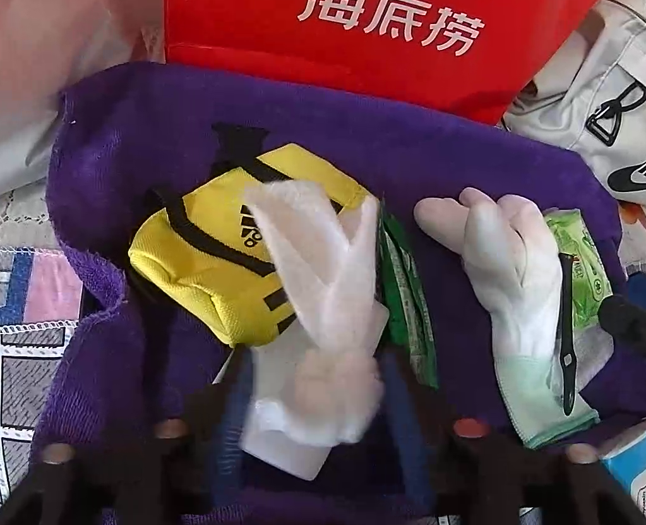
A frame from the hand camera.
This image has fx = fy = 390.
yellow pouch position in the image: <200, 261>
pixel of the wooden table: Wooden table not found
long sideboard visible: No
